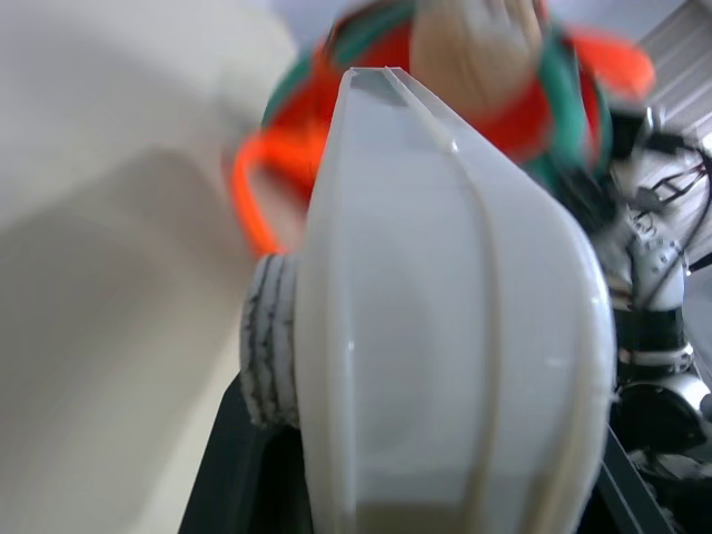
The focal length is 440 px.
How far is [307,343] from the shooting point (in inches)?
2.38

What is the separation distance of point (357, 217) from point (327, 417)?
0.028m

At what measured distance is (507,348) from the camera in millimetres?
56

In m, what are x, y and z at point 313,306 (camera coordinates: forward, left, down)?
(0.061, 0.006, 0.005)

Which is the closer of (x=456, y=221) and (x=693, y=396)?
(x=456, y=221)

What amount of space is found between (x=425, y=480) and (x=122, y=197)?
24.7 cm

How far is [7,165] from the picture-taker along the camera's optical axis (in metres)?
0.207

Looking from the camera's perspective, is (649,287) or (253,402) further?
(649,287)

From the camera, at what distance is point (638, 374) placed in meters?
0.376

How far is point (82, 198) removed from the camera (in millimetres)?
228

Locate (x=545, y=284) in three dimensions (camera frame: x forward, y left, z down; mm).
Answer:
(61, -26, 2)

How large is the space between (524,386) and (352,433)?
0.075ft

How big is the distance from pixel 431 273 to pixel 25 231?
0.686 feet

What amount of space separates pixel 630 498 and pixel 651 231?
1.136ft

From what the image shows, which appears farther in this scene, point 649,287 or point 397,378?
point 649,287

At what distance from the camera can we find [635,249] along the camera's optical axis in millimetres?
345

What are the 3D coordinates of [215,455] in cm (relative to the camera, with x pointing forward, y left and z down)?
(6.4, 2.1, 2.7)

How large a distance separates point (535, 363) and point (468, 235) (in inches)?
0.78

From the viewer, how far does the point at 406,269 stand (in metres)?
0.062

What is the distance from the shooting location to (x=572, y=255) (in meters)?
0.063

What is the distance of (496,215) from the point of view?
6.5 cm
